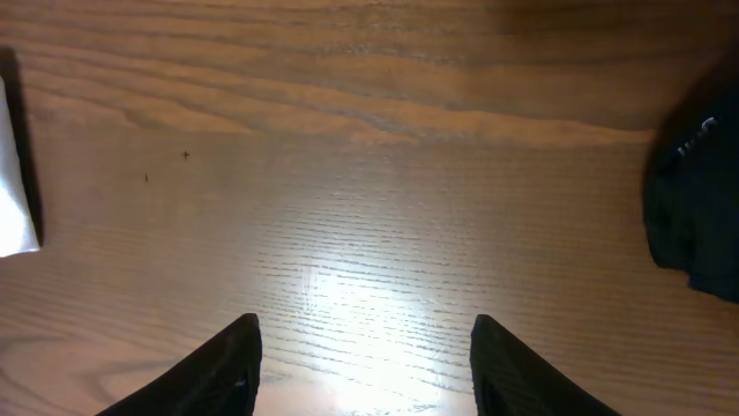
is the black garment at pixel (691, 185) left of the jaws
no
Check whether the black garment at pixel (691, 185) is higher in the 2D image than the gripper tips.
yes
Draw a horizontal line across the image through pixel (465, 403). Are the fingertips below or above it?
above
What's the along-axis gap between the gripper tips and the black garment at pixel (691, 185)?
3.6 inches
